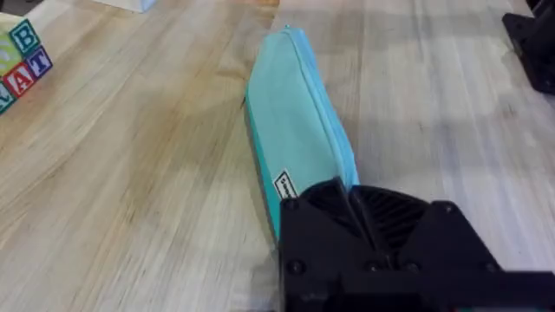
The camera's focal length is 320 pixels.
Camera-to-point at (493, 288) range?
A. 9.0 cm B. 5.4 cm
A
Is the point at (212, 176) at less than 16 cm from the camera?
A. Yes B. No
B
Tell me how far into the scene the point at (235, 160) sits, measured from the camera.
A. 17.3 cm B. 31.9 cm
B
